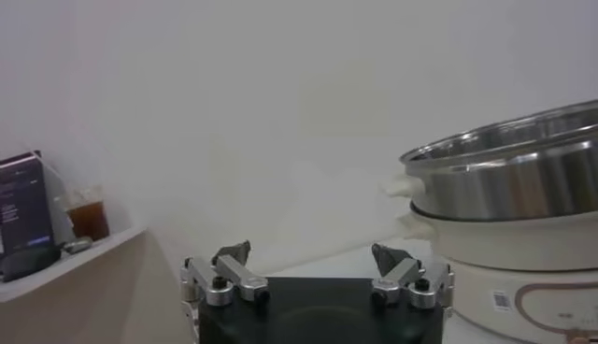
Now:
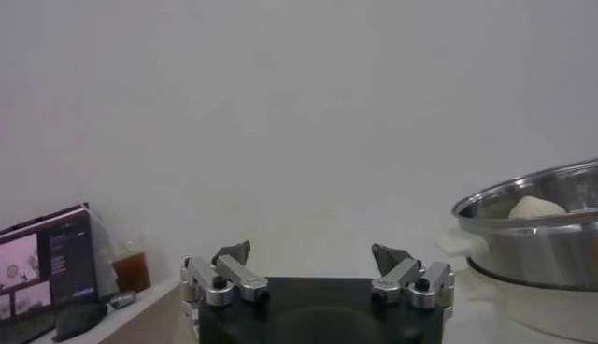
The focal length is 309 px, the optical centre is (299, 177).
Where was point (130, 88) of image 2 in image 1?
[82, 26]
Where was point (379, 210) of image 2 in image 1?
[341, 164]
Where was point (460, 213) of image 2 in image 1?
[408, 160]
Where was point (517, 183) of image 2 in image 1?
[463, 137]
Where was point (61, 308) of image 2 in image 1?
[12, 253]
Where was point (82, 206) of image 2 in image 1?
[33, 154]
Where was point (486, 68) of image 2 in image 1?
[452, 25]
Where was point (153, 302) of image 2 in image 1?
[110, 248]
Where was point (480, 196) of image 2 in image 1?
[429, 148]
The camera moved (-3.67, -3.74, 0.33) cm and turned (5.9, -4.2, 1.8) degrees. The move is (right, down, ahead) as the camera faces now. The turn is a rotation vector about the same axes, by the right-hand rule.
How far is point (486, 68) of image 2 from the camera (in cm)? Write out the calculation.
Same point in image 1: (452, 25)
Lens distortion: small
With the camera's turn undone = (452, 25) rotated by (-5.9, 4.2, -1.8) degrees = (469, 53)
Shift in x = 469 - 486 = -17 px
Pixels from centre = 469 - 299 = 170 px
Depth = (focal length × move right - pixels from centre × move ahead) / shift = (309 × (-3.67) - 170 × 0.33) / (-17) = (-1134.03 - 56.1) / (-17) = -1190.13 / (-17) = 70.0 cm
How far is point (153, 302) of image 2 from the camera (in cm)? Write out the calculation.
Same point in image 1: (110, 248)
Lens distortion: small
With the camera's turn undone = (110, 248) rotated by (-5.9, 4.2, -1.8) degrees = (138, 284)
Shift in y = 284 - 302 = -18 px
Pixels from centre = 284 - 177 = 107 px
Depth = (focal length × move down - pixels from centre × move ahead) / shift = (309 × (-3.74) - 107 × 0.33) / (-18) = (-1155.66 - 35.31) / (-18) = -1190.97 / (-18) = 66.2 cm
